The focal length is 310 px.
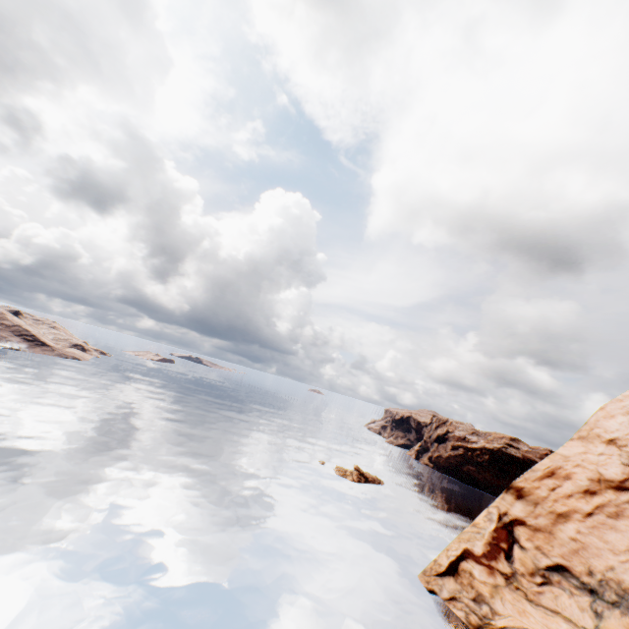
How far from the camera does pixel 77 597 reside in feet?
65.4

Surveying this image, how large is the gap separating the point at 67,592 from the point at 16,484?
15926 millimetres

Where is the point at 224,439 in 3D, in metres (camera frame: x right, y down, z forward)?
(-18.16, 25.30, 63.50)

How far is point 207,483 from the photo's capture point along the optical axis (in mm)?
41562

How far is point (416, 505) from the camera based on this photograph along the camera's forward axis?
2205 inches

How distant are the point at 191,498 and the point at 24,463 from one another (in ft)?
58.9

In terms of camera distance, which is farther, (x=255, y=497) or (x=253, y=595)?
(x=255, y=497)

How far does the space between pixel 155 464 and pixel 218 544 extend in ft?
61.1

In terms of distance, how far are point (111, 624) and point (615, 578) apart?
130ft

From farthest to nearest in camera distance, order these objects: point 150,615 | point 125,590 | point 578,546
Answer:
point 578,546, point 125,590, point 150,615

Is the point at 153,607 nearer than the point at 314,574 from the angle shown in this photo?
Yes

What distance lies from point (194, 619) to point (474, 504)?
66057 mm

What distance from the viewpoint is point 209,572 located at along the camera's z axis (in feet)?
83.0

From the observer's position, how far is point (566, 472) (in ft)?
118

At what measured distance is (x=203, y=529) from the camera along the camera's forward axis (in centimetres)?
3103

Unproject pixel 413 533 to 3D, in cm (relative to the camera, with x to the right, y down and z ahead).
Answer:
(1378, 3051, 4388)

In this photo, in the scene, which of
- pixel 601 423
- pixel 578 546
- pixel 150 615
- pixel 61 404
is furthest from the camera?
pixel 61 404

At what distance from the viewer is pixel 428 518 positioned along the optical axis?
5125 centimetres

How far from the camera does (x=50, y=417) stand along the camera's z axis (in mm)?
49312

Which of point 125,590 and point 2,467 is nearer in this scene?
point 125,590

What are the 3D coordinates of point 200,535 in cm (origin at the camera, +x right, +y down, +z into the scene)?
(-1081, 2101, 2995)

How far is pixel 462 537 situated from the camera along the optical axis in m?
35.4

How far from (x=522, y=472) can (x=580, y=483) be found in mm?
48009
